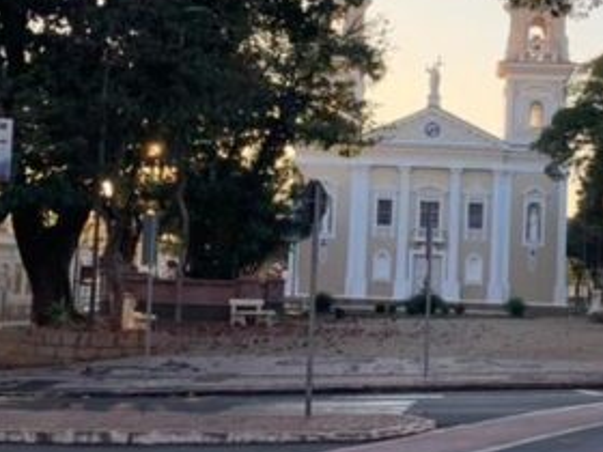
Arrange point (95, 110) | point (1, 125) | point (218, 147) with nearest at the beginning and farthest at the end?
point (1, 125), point (95, 110), point (218, 147)

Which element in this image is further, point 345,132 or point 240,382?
point 345,132

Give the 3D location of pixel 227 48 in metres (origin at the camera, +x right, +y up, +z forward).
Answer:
(-1.46, 3.52, 28.10)

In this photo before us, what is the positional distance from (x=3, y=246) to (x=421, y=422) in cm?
6618

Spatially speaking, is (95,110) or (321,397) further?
(95,110)

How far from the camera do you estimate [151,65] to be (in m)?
27.0

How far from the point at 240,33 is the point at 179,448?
14.4m

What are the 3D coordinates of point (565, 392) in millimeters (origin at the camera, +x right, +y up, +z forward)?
(4215, -2674, 22392)

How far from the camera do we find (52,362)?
92.3ft

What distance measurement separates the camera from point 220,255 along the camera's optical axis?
163 ft

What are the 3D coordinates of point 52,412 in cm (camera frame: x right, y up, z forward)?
(-315, -237, 1857)

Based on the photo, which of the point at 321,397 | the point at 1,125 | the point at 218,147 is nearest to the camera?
the point at 1,125

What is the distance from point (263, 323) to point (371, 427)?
25428 millimetres

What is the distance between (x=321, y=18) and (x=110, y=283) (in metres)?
7.85

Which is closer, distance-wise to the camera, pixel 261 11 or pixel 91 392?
pixel 91 392

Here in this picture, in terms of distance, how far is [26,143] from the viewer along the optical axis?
1047 inches

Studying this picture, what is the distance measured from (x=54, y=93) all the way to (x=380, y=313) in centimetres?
4591

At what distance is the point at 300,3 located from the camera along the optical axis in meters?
32.0

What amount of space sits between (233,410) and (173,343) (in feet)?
40.9

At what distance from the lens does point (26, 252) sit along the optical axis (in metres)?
31.5

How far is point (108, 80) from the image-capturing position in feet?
88.7

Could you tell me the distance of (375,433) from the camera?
16.1 m

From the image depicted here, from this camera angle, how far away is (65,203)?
2806 centimetres
